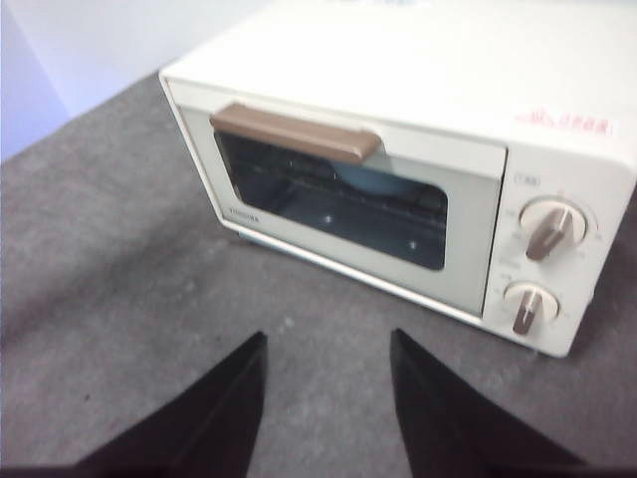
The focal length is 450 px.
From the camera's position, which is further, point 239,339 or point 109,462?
point 239,339

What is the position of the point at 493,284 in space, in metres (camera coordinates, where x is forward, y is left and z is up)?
(0.331, -0.122, -0.034)

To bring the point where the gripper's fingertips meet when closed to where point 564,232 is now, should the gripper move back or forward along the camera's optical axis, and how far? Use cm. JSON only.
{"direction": "forward", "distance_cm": 12.8}

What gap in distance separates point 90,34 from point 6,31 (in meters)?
0.16

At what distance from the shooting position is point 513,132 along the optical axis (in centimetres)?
25.1

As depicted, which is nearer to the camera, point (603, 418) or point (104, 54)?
point (603, 418)

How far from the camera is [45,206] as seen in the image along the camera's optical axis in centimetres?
63.0

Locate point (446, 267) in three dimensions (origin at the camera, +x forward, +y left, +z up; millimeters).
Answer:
(352, -94, -23)

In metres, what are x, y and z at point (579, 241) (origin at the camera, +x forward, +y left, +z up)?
(0.265, -0.149, -0.002)

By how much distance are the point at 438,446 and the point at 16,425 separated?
1.443ft

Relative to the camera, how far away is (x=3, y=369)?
17.09 inches

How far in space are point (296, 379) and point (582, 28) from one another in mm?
358

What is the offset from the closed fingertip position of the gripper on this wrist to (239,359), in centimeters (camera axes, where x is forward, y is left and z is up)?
(-2.0, 2.1, 0.1)

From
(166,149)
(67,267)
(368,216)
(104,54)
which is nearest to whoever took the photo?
(368,216)

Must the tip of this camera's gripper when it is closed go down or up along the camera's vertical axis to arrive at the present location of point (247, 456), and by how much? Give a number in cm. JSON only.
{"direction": "down", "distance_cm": 2.0}

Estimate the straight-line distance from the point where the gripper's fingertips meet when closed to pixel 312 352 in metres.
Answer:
0.29

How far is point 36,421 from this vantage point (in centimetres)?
39.0

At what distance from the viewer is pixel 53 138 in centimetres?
77.7

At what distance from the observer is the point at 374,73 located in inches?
12.96

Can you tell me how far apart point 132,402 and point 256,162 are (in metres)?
0.24

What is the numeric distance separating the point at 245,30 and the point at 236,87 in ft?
0.37

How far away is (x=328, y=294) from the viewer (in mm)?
451

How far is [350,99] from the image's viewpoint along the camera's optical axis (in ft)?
1.01

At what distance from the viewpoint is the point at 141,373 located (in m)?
0.41

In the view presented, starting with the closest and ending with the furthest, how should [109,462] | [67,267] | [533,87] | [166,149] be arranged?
[109,462], [533,87], [67,267], [166,149]

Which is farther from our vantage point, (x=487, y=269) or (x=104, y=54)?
(x=104, y=54)

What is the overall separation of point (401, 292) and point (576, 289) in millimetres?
148
